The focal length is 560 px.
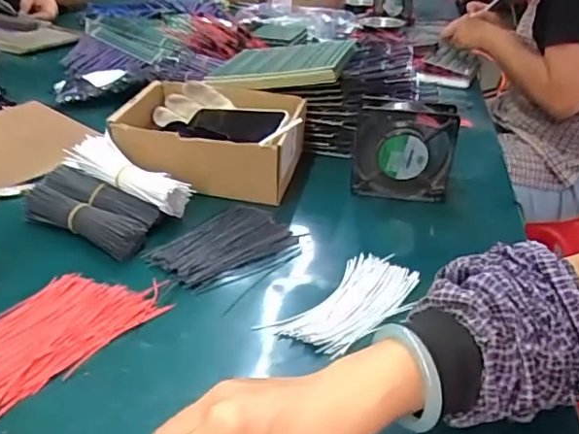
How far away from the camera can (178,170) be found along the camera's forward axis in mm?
679

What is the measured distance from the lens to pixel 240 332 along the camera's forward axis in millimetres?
508

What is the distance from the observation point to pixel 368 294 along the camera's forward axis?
0.54 metres

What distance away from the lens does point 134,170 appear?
65.9cm

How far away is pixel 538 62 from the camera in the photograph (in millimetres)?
1143

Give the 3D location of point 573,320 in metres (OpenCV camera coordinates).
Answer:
(0.187, 0.068, 0.371)

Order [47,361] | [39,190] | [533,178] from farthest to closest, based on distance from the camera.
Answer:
[533,178]
[39,190]
[47,361]

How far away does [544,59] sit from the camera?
111.9 centimetres

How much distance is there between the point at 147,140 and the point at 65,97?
40.7 centimetres

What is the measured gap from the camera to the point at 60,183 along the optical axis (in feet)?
2.15

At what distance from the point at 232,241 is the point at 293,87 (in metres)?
0.28

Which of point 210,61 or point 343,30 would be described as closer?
point 210,61

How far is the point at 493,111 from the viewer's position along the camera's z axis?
132.2 centimetres

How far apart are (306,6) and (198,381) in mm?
1465

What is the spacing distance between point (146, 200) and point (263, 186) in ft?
0.47

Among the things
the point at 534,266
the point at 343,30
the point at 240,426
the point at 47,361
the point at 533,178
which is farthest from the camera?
the point at 343,30

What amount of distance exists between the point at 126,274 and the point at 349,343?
0.24 m

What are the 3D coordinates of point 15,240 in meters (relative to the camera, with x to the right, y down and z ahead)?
(-0.305, 0.026, 0.622)

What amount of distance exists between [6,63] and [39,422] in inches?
41.95

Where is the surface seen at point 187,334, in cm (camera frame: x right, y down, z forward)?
(-9.0, 10.5, 50.0)

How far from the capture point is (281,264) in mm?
591

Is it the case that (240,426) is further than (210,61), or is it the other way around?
(210,61)

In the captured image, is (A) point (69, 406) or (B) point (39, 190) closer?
(A) point (69, 406)
